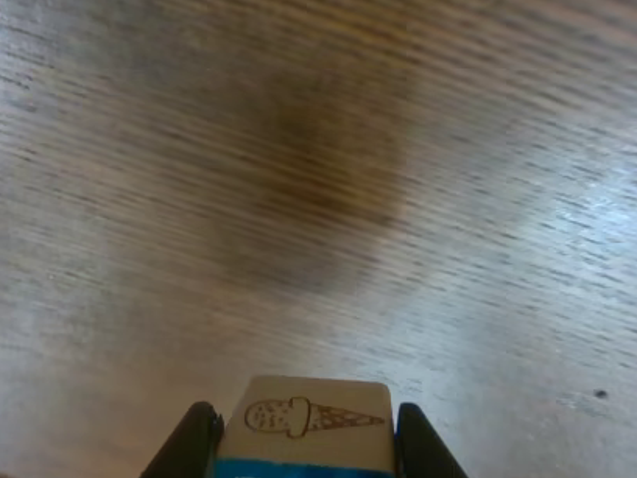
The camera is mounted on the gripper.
The scene depth at pixel (128, 312) is 13.3 cm.
Between pixel (45, 106) and pixel (271, 341), the one that lies farther from the camera is pixel (271, 341).
The real-world distance between pixel (105, 87) and pixel (397, 332) is approximately 8.4 cm.
Measured from the camera, pixel (397, 332) is 12.4 cm away.
Comparing pixel (105, 87) with pixel (190, 291), the object at greater depth is pixel (190, 291).
The camera sees pixel (439, 267) at a depth of 10.8 cm.
